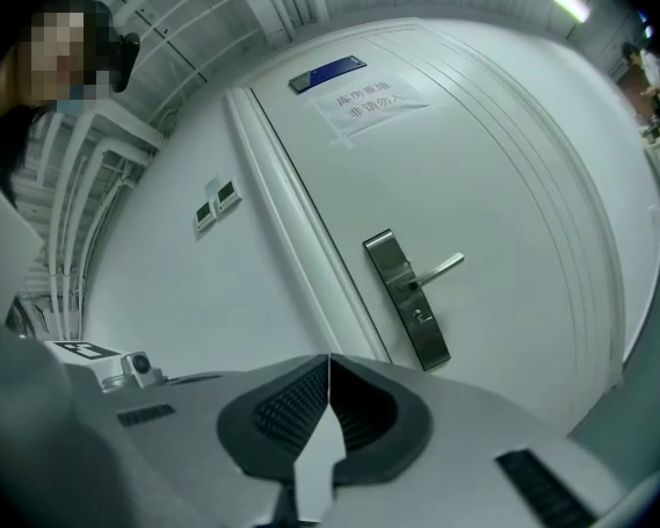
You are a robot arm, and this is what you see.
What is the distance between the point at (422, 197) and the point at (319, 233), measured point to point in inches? 10.2 inches
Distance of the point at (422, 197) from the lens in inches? 14.6 inches
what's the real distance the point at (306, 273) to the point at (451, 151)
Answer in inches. 19.2 inches
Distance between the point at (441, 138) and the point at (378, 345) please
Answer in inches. 21.8 inches
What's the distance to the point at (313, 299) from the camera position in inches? 15.1 inches
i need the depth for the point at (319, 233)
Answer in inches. 16.3 inches
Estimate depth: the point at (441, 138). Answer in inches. 14.4 inches
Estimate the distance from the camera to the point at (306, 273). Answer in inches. 15.7 inches
